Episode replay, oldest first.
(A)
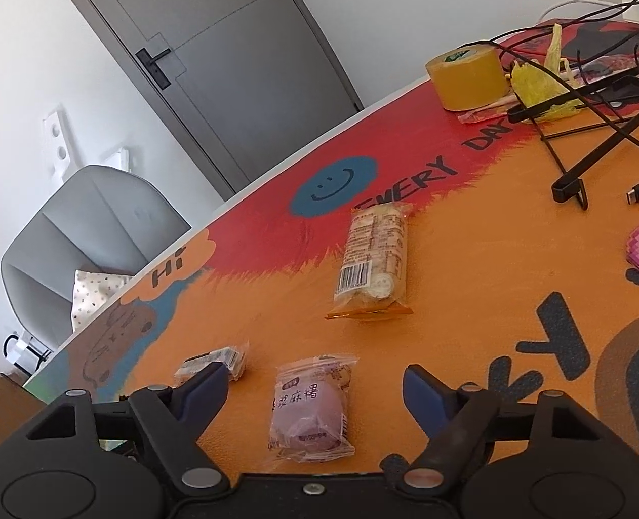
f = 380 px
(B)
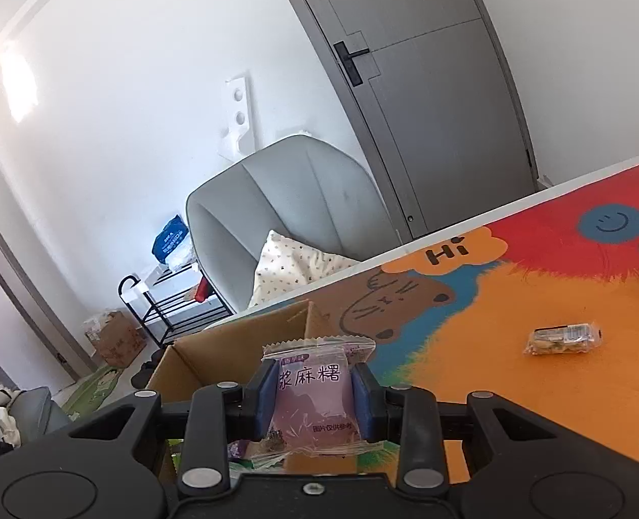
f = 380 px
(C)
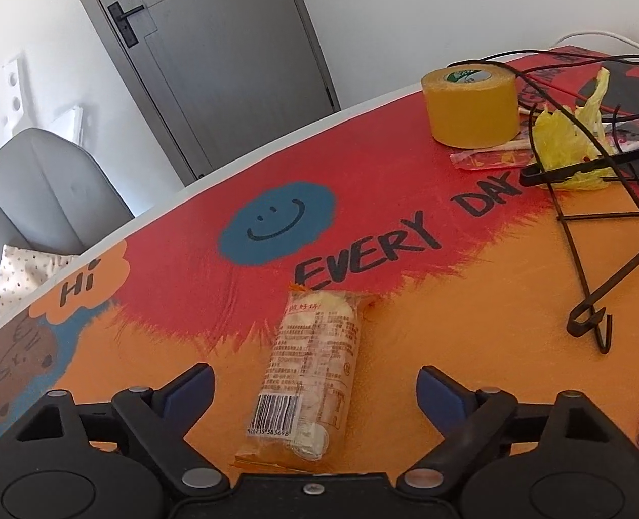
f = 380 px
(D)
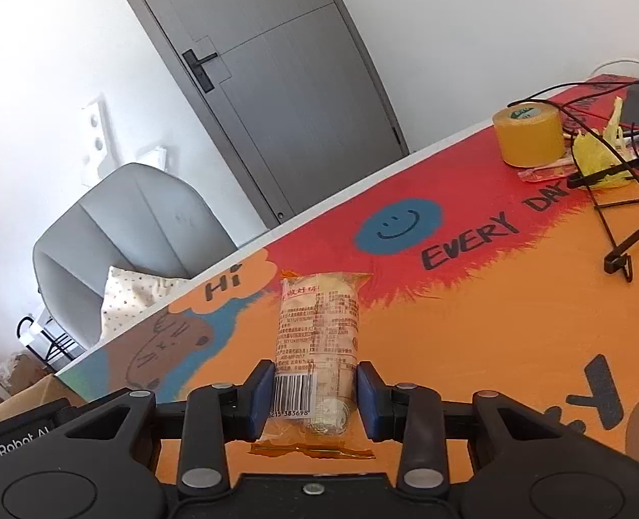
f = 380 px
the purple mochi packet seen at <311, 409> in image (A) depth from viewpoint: 6.5 inches.
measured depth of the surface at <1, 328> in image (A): 68.9 inches.
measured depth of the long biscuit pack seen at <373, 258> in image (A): 8.8 inches.
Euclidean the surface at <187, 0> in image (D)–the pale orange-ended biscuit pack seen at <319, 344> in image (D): 72.8 inches.
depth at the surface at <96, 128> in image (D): 59.0 inches.
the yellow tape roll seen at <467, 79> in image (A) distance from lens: 12.7 inches.
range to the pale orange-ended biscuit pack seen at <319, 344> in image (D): 5.6 inches.
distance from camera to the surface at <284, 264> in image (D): 16.7 inches.
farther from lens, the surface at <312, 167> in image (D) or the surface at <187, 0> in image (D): The surface at <312, 167> in image (D).
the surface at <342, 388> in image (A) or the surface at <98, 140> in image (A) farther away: The surface at <98, 140> in image (A).
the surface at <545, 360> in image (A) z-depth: 5.9 inches.
